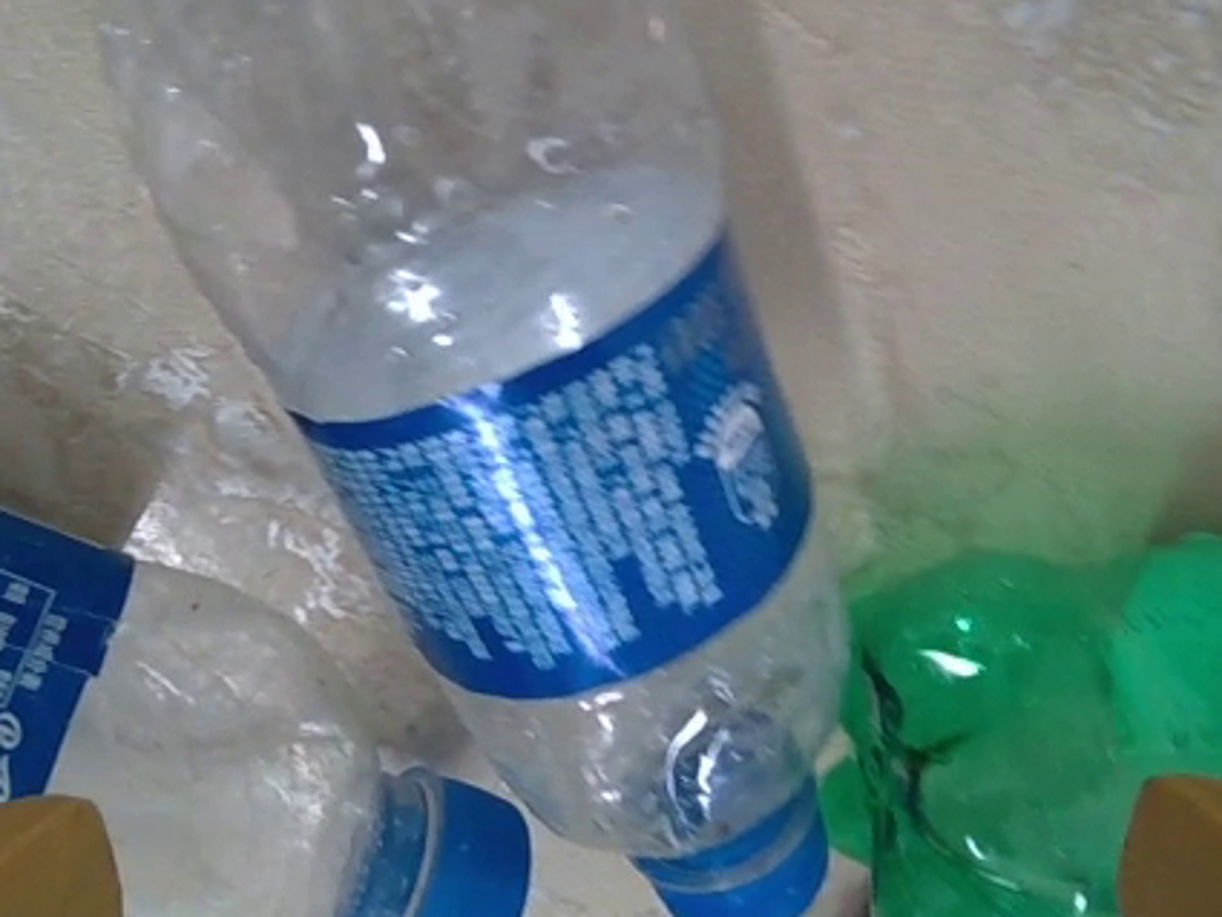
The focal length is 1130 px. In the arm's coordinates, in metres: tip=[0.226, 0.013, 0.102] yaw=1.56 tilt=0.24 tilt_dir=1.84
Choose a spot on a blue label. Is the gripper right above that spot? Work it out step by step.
Blue label: pixel (524, 435)
Going straight down, the gripper lands at: (537, 628)
Error right in the picture ≈ -0.001 m
Error up in the picture ≈ 0.024 m
Picture right, in the arm's axes = (cos(yaw), sin(yaw)) = (cos(1.56), sin(1.56)) = (0.011, 1.000)
Picture up, in the arm's axes = (-sin(yaw), cos(yaw)) = (-1.000, 0.011)
Move = error right * picture right + error up * picture up = -0.001 * (0.011, 1.000) + 0.024 * (-1.000, 0.011) = (-0.024, -0.001) m
New position = tip + move = (0.226, 0.013) + (-0.024, -0.001) = (0.202, 0.012) m
Distance to move = sqrt((-0.024)^2 + (-0.001)^2) = 0.024 m
Lined up (within 0.02 m)? 0.024 >= 0.02, so no
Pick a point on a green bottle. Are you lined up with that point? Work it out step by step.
Green bottle: pixel (1125, 694)
Going straight down, the gripper lands at: (537, 628)
Error right in the picture ≈ 0.085 m
Error up in the picture ≈ -0.028 m
Picture right, in the arm's axes = (cos(yaw), sin(yaw)) = (cos(1.56), sin(1.56)) = (0.011, 1.000)
Picture up, in the arm's axes = (-sin(yaw), cos(yaw)) = (-1.000, 0.011)
Move = error right * picture right + error up * picture up = 0.085 * (0.011, 1.000) + (-0.028) * (-1.000, 0.011) = (0.029, 0.085) m
New position = tip + move = (0.226, 0.013) + (0.029, 0.085) = (0.255, 0.098) m
Distance to move = sqrt(0.029^2 + 0.085^2) = 0.090 m
Lined up (within 0.02 m)? 0.090 >= 0.02, so no
